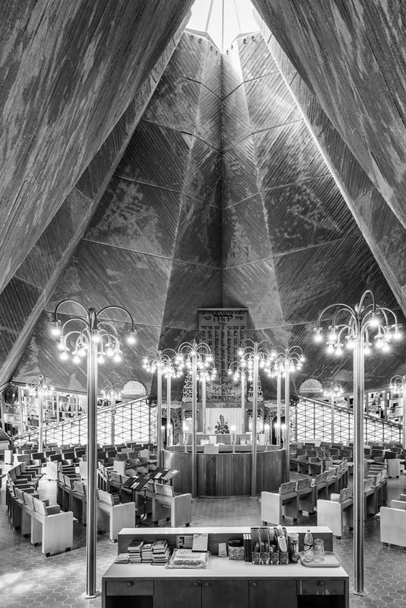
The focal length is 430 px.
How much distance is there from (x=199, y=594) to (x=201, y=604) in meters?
0.11

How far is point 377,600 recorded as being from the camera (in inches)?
230

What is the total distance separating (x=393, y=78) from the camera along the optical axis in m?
4.25

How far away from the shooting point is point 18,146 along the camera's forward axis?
15.8ft

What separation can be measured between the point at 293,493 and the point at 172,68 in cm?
1560

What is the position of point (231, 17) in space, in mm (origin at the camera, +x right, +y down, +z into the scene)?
(1237, -11676, 18912)

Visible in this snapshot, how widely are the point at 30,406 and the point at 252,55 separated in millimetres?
21502

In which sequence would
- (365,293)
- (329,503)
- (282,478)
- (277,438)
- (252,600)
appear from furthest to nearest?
(277,438) → (282,478) → (329,503) → (365,293) → (252,600)

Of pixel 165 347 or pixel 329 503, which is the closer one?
pixel 329 503

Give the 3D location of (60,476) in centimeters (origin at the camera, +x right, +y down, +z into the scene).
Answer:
(-387, 472, 1155)

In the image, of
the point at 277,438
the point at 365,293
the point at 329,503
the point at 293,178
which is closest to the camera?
the point at 365,293

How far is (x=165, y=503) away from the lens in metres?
9.75

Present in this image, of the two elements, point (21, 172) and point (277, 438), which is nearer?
point (21, 172)

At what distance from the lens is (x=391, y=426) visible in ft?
80.2

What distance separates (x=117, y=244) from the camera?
66.5 ft

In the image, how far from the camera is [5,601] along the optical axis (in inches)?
242

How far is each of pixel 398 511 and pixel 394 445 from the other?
37.0 ft

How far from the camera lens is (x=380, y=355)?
21.9 metres

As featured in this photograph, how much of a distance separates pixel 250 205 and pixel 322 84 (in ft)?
42.0

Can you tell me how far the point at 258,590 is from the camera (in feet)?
15.7

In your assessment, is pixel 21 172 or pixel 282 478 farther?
pixel 282 478

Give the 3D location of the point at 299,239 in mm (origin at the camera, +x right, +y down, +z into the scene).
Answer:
(4453, -2916, 19986)

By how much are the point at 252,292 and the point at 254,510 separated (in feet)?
43.9
